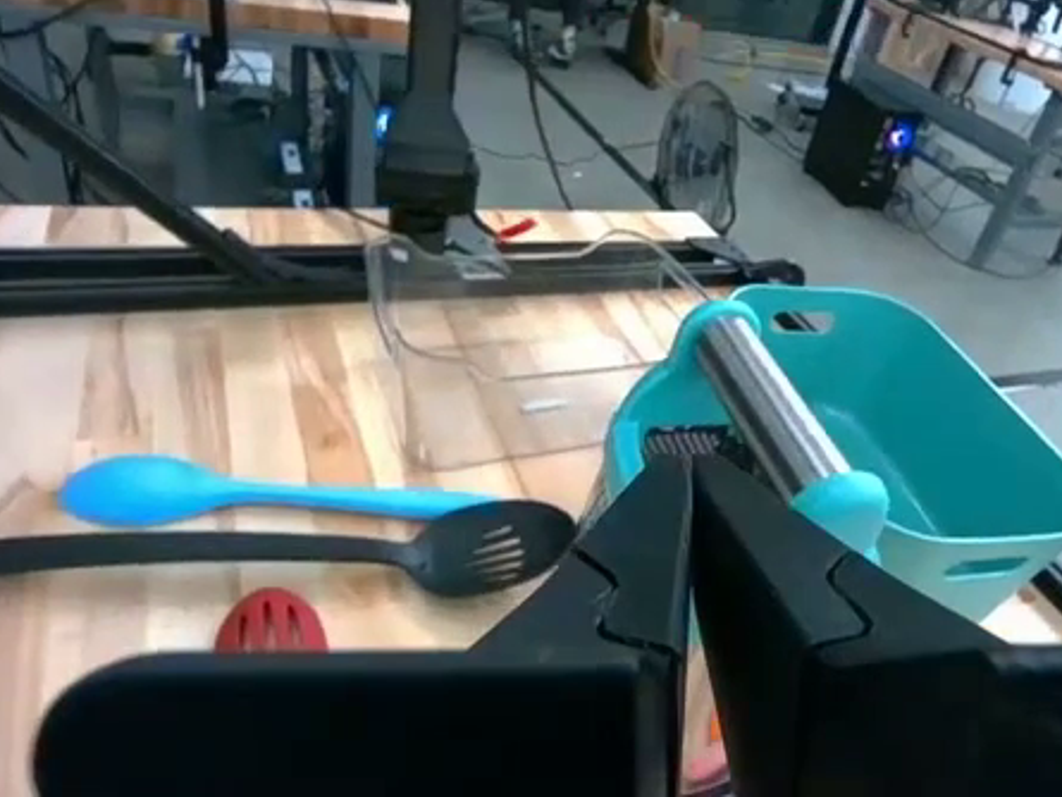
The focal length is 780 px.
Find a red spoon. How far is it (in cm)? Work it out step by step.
Pixel: (270, 621)
Endpoints: (224, 621), (317, 618)
Size in the image = √((317 − 224)² + (621 − 618)²) = 93 px
Actual size ≈ 4.8 cm
Distance from the camera = focal length × actual size ÷ size in the image = 780 × 4.8 ÷ 93 = 40.3 cm
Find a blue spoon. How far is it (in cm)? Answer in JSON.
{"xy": [139, 487], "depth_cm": 46.4}
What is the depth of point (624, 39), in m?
5.152
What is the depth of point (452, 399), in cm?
61.7
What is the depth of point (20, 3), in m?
1.260
